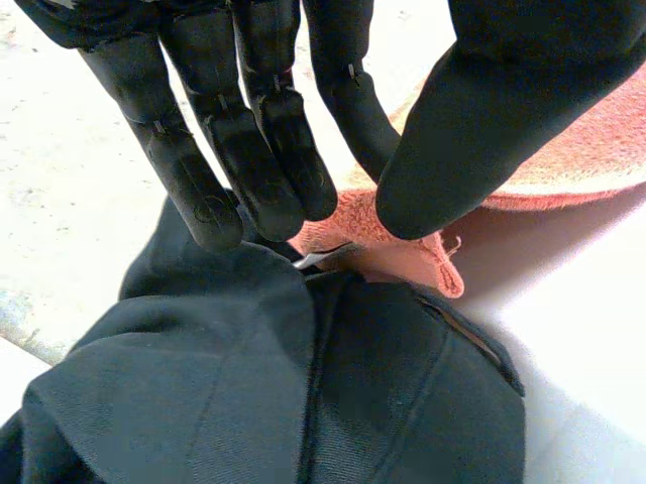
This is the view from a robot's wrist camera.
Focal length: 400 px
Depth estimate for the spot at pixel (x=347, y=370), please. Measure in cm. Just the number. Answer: 13.4
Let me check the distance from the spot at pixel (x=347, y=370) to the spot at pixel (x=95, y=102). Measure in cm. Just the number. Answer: 54.5
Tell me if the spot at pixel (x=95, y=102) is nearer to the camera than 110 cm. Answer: yes
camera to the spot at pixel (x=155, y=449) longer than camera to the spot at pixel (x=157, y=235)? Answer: no
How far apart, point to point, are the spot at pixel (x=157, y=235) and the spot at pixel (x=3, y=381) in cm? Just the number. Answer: 49.5
